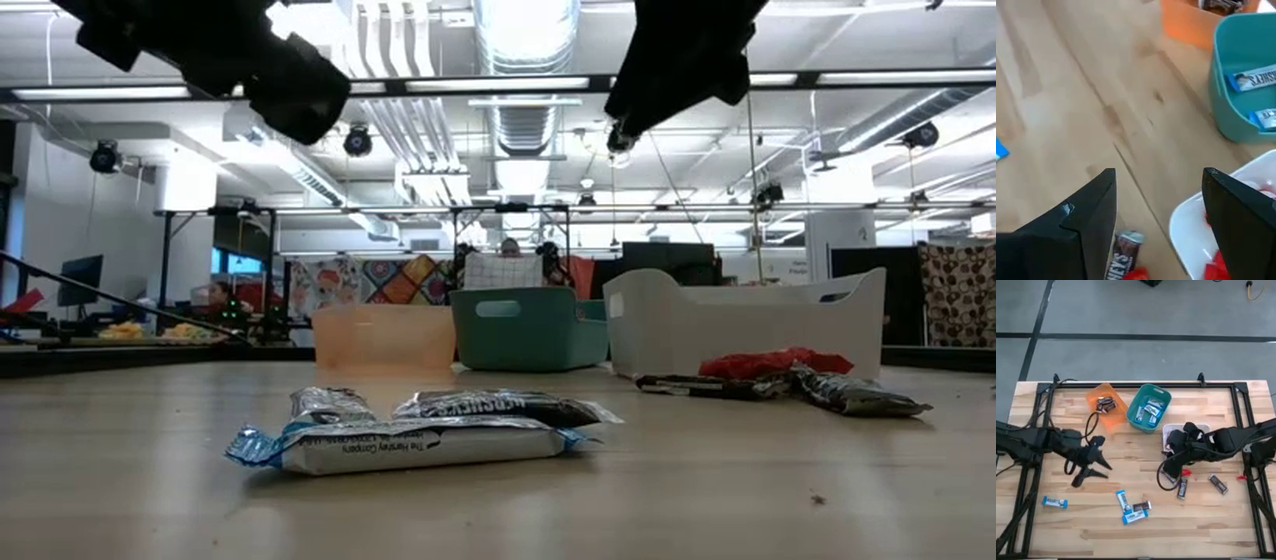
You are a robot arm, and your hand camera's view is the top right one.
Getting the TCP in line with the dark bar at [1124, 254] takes 2.8 centimeters to the left and 14.5 centimeters down.
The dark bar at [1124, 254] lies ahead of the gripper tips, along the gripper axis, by 10.3 centimeters.
